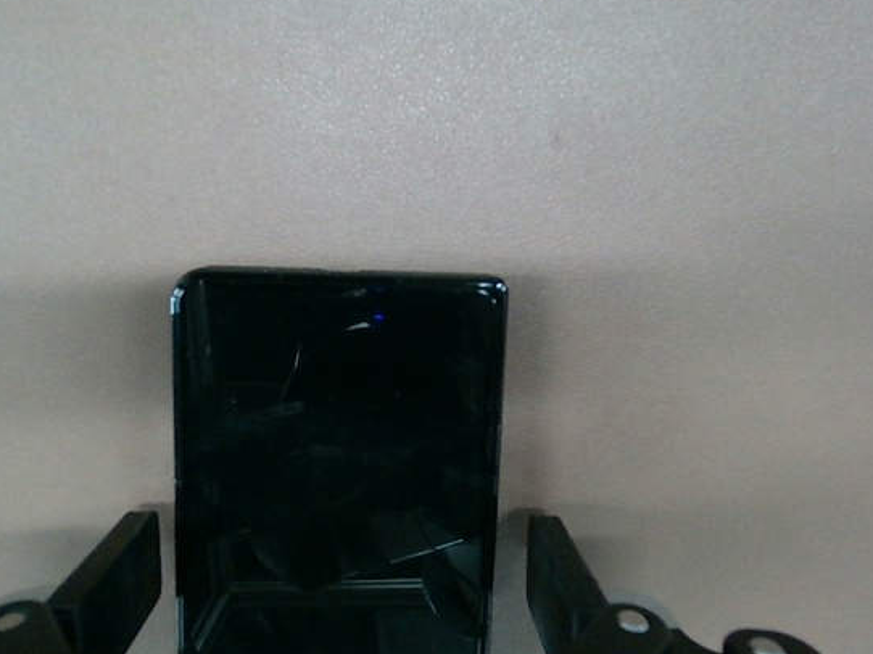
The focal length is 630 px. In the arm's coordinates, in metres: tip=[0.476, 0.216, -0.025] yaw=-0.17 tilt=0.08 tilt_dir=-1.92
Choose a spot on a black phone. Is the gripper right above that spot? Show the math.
Black phone: pixel (339, 397)
Where the gripper would land: (345, 528)
Offset right in the picture ~ 0.001 m
Offset up in the picture ~ 0.045 m
Picture right, in the arm's axes = (cos(yaw), sin(yaw)) = (cos(-0.17), sin(-0.17)) = (0.986, -0.169)
Picture up, in the arm's axes = (-sin(yaw), cos(yaw)) = (0.169, 0.986)
Move = offset right * picture right + offset up * picture up = 0.001 * (0.986, -0.169) + 0.045 * (0.169, 0.986) = (0.009, 0.044) m
Goal = tip + move = (0.476, 0.216) + (0.009, 0.044) = (0.485, 0.260) m
Length of the move = sqrt(0.009**2 + 0.044**2) = 0.045 m
Lined up (within 0.02 m)? 0.045 >= 0.02, so no
